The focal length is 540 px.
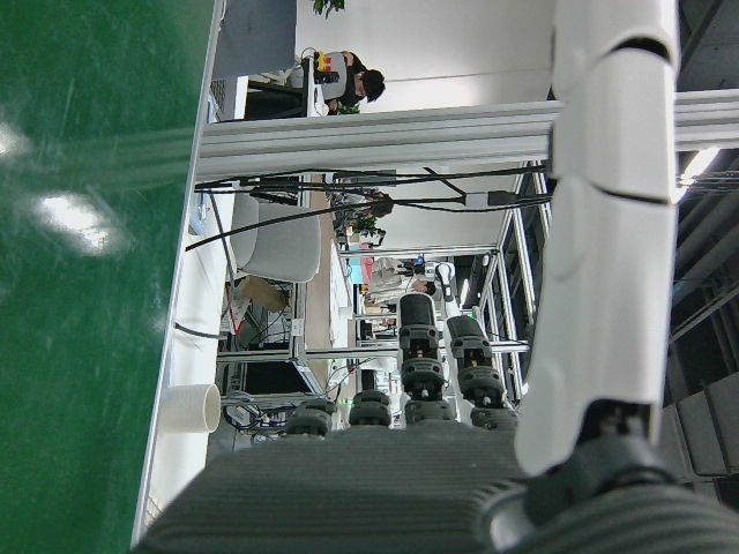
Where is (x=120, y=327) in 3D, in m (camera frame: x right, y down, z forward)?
(-0.135, 0.025, 0.289)

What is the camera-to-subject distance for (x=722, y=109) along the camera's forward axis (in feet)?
1.871

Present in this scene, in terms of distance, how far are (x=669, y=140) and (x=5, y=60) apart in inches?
8.77

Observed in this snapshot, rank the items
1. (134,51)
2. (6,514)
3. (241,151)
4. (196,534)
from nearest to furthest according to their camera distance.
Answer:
(196,534), (6,514), (134,51), (241,151)

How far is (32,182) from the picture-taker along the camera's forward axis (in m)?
0.214

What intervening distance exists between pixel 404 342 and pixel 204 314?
3.420 ft

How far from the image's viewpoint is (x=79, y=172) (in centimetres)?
24.7

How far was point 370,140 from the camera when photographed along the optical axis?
585 mm

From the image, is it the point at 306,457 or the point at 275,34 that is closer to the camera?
the point at 306,457

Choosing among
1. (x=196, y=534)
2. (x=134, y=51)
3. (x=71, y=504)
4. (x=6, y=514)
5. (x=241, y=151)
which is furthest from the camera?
(x=241, y=151)

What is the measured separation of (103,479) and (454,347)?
188 mm

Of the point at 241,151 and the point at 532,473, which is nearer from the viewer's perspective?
the point at 532,473

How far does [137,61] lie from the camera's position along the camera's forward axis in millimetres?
311

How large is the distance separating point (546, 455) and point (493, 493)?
0.037 ft

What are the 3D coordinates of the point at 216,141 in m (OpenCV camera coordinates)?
(-0.172, -0.155, 0.597)

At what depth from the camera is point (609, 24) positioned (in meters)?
0.093

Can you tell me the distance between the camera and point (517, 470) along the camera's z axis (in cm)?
9.7

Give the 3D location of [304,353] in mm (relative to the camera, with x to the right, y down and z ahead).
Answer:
(-289, 316, 2318)

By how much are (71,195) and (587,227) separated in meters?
0.231

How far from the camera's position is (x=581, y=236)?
89 mm

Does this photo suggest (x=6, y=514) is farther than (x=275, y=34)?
No

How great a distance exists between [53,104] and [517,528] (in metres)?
0.242

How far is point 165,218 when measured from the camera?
354 mm
